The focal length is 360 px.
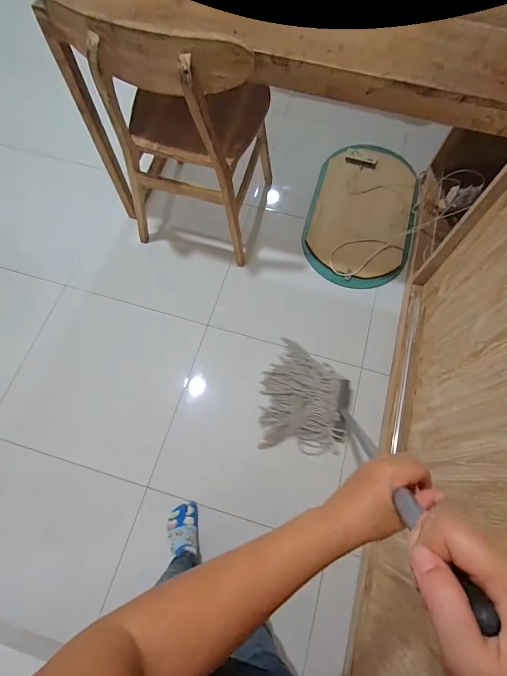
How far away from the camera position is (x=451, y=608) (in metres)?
0.179

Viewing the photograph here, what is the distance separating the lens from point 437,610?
0.593 ft

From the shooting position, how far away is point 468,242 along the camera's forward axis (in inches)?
39.75

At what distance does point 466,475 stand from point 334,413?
0.576 m

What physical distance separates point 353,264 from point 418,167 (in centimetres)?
65.8

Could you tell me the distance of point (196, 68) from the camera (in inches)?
31.48

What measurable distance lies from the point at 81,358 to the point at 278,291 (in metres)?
0.863

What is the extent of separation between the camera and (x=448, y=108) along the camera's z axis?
80.1 cm

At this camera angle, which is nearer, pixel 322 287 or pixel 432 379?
pixel 432 379

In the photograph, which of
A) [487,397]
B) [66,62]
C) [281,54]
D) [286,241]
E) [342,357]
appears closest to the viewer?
[487,397]

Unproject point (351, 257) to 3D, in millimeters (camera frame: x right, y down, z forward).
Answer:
(406, -333, 1472)

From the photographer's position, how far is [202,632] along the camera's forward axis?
282 mm

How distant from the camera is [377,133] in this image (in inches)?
65.18

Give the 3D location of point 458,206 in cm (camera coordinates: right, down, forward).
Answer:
(78.7, -50.4, 136.9)

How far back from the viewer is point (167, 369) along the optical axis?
151.4 centimetres

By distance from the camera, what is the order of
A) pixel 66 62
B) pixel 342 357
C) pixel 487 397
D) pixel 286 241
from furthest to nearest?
pixel 286 241, pixel 342 357, pixel 66 62, pixel 487 397

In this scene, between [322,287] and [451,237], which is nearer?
[451,237]

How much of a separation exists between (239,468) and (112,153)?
3.880ft

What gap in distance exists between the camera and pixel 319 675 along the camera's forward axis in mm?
983

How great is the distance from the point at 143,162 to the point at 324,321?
912 mm

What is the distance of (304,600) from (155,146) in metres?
1.494

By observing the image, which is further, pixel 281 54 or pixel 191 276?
pixel 191 276

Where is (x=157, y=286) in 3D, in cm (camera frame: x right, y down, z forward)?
(-39.4, -21.1, 146.6)
